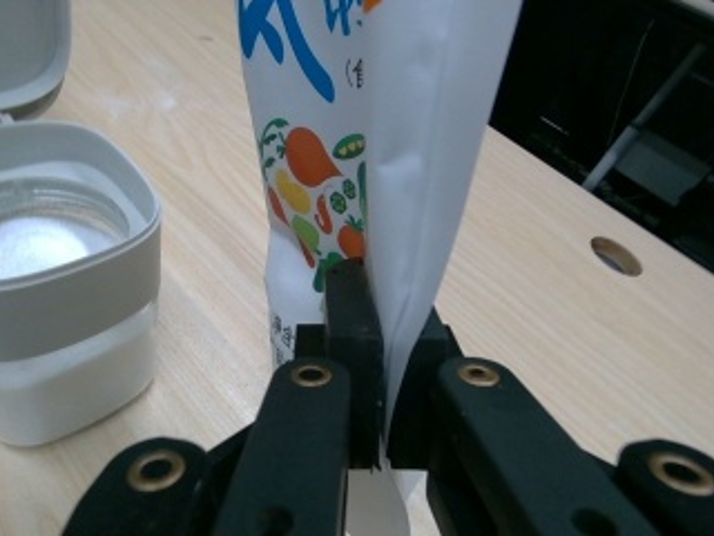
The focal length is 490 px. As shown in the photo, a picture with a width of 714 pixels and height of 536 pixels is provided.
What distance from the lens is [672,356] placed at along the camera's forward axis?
0.37 metres

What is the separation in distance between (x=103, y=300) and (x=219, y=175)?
20.9 cm

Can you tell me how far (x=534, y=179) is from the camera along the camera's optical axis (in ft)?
1.65

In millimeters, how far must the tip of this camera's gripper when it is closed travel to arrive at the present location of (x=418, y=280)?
39

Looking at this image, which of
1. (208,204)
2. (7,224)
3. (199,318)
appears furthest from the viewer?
(208,204)

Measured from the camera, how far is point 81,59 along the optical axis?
0.40m

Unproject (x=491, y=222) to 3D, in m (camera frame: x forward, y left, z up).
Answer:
(0.420, -0.114, 0.039)

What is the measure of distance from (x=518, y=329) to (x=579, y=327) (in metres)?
0.06

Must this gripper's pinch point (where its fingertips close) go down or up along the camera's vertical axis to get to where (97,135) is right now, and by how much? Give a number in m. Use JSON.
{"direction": "up", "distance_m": 0.057}

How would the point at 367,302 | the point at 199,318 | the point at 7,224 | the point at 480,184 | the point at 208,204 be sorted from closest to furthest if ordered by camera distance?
the point at 367,302 < the point at 7,224 < the point at 199,318 < the point at 208,204 < the point at 480,184

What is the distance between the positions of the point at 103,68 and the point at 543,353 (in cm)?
41.3

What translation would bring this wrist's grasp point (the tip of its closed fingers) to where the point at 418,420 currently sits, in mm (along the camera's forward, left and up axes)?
(-31, -9, -19)

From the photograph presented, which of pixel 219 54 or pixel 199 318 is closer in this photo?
pixel 199 318

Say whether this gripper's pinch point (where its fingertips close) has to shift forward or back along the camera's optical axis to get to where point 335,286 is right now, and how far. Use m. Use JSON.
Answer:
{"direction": "back", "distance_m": 0.019}

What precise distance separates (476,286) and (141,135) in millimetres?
270

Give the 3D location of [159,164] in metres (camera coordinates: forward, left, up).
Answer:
(0.334, 0.140, 0.073)

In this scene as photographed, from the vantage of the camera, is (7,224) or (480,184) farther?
(480,184)

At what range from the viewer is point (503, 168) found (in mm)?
499

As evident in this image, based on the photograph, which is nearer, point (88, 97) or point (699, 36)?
point (88, 97)

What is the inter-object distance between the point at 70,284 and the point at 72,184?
0.06 meters

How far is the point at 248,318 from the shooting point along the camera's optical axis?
0.27 m

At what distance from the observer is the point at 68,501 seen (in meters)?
0.18

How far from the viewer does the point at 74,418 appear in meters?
0.19

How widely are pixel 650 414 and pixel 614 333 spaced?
6.5cm

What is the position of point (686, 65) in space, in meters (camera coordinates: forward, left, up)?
(1.421, -0.924, 0.570)

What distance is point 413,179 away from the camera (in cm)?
6.9

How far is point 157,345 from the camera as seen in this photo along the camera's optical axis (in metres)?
0.24
